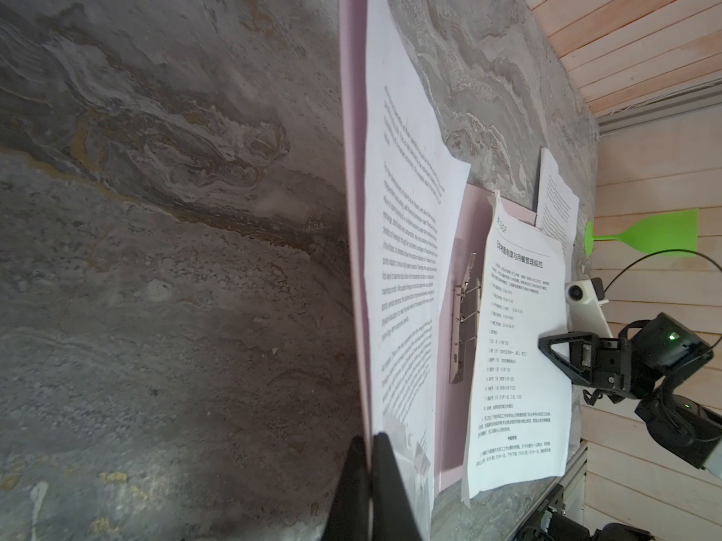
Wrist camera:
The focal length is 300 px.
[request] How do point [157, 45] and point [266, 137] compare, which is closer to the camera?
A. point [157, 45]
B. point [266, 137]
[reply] A.
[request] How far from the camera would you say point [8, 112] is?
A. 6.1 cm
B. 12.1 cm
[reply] B.
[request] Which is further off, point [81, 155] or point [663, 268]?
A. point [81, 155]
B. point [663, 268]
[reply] B.
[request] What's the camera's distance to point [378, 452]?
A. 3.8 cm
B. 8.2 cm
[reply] B.
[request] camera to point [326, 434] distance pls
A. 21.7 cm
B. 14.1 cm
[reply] A.
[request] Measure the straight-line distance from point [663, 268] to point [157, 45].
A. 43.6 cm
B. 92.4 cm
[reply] B.
